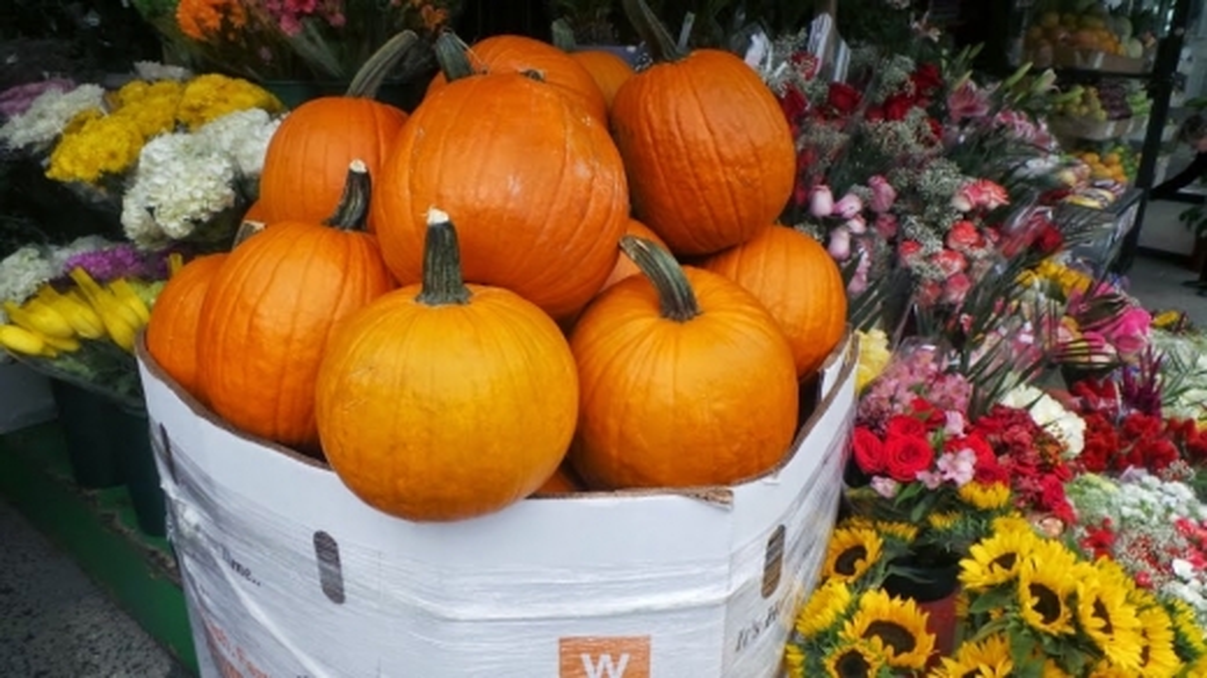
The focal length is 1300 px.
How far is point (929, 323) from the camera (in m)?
2.333
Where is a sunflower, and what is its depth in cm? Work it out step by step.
Position in the image: (892, 630)
Edge pixels: (859, 607), (929, 653)
Size in pixels = sqrt((929 - 859)^2 + (653 - 607)^2) = 84 px
True size ≈ 10.4 cm
Distance = focal length * true size / size in pixels = 1300 * 10.4 / 84 = 161.0 cm
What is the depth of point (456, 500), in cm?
133.3
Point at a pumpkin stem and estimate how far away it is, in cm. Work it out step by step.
Position in the image: (442, 263)
Edge pixels: (435, 207), (444, 305)
Size in pixels = sqrt((444 - 435)^2 + (305 - 207)^2) = 98 px
True size ≈ 10.2 cm
Distance = focal length * true size / size in pixels = 1300 * 10.2 / 98 = 135.3 cm
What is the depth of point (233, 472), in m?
1.503
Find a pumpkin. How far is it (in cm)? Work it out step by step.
Position in the image: (446, 395)
Edge pixels: (391, 514), (495, 289)
Size in pixels = sqrt((495 - 391)^2 + (514 - 289)^2) = 248 px
True size ≈ 25.3 cm
Distance = focal length * true size / size in pixels = 1300 * 25.3 / 248 = 132.6 cm
